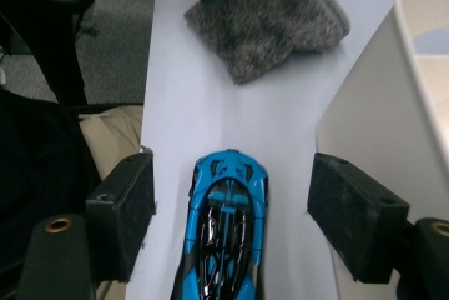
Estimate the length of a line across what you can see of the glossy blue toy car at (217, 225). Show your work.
Actual size ≈ 6.2 cm
Edge pixels: (187, 223), (264, 229)
Size in pixels = √((264 - 187)² + (229 - 223)²) = 77 px
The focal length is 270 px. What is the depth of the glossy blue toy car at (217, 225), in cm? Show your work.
Depth = focal length × actual size / size in pixels = 270 × 6.2 / 77 = 21.7 cm
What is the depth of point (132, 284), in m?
0.223
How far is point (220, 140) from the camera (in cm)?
27.7
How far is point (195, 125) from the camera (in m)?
0.284
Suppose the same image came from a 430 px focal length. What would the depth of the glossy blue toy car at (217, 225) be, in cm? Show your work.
Depth = focal length × actual size / size in pixels = 430 × 6.2 / 77 = 34.6 cm
